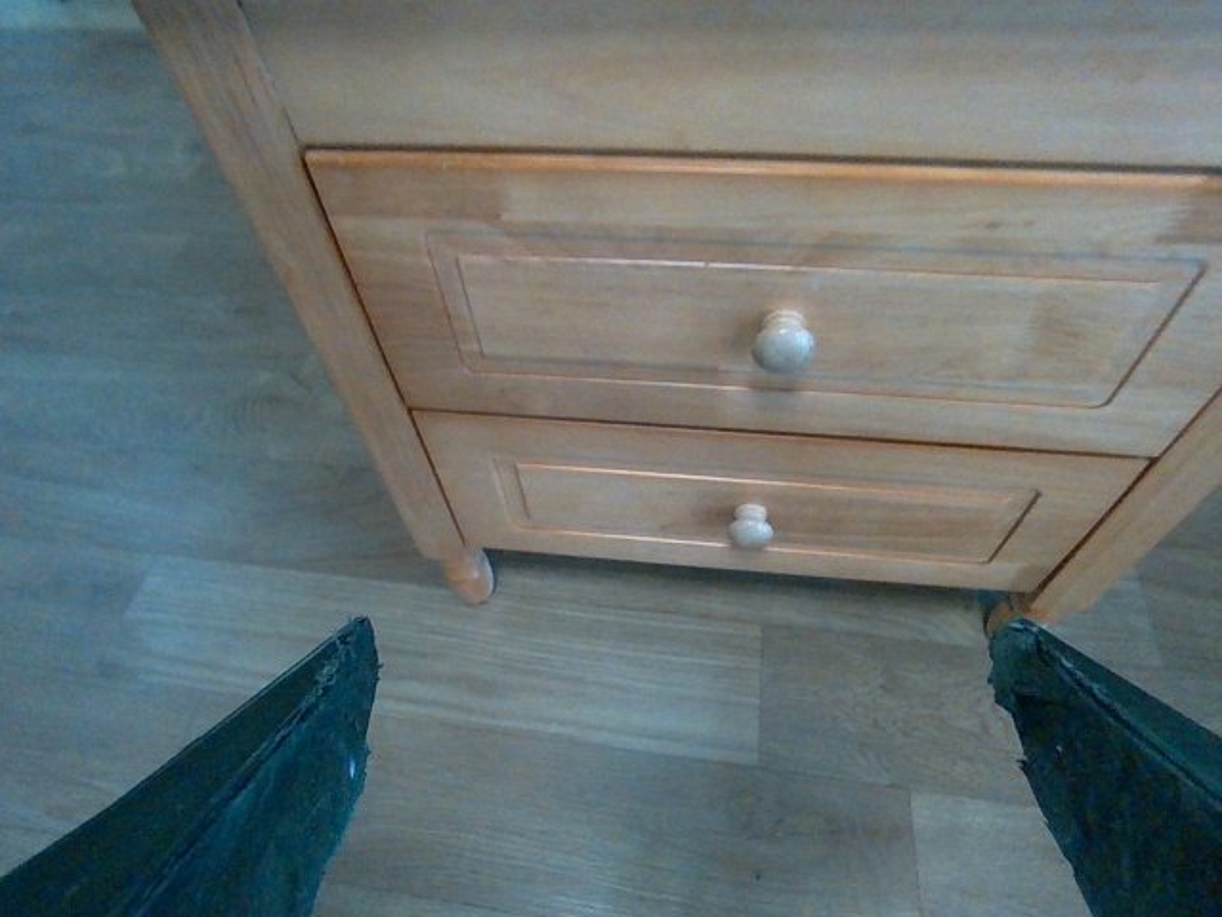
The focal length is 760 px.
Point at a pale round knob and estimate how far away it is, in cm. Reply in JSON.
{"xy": [783, 348], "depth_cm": 31.1}
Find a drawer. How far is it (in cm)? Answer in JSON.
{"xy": [860, 511], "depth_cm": 43.4}
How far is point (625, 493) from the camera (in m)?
0.453
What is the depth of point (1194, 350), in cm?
30.7
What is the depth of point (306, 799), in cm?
8.2
